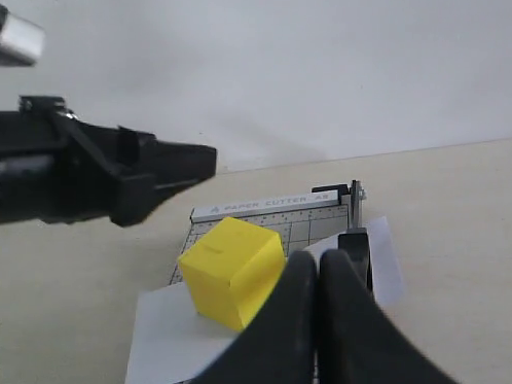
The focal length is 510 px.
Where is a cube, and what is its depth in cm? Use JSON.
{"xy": [232, 267], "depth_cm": 39.7}
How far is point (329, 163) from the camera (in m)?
0.689
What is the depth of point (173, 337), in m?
0.424
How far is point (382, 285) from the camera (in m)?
0.434
